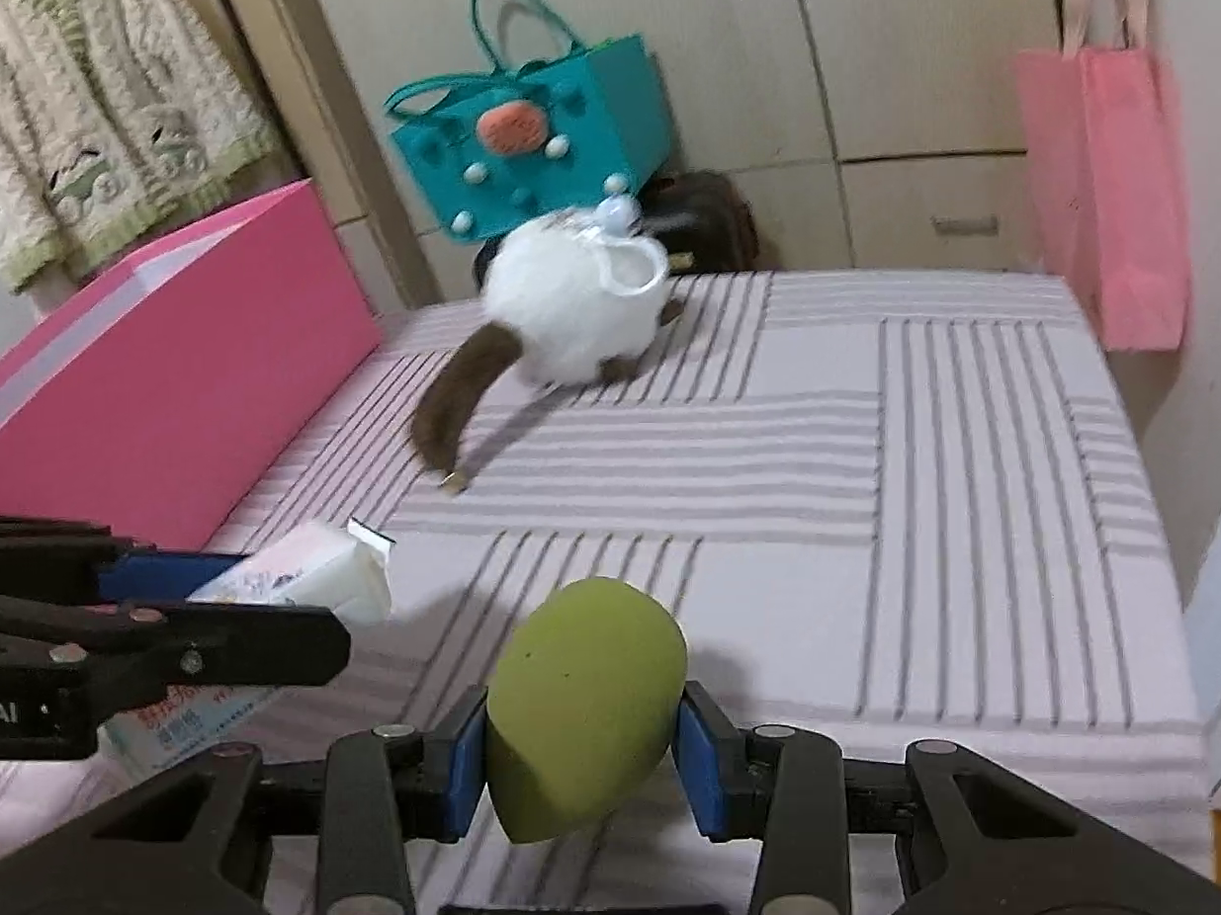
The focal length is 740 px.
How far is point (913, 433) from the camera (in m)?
0.236
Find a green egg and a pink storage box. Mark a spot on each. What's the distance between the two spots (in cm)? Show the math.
Green egg: at (582, 697), depth ≈ 12.5 cm
Pink storage box: at (154, 397), depth ≈ 28.1 cm
Offset in the image plane ≈ 20.7 cm
Depth offset = 28.1 − 12.5 = 15.6 cm
Distance = √(offset in the image plane² + depth offset²) = √(20.7² + 15.6²) = 25.9 cm
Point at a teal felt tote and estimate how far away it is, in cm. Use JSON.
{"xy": [511, 143], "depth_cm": 79.7}
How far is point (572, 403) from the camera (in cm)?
30.7
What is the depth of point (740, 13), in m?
0.776
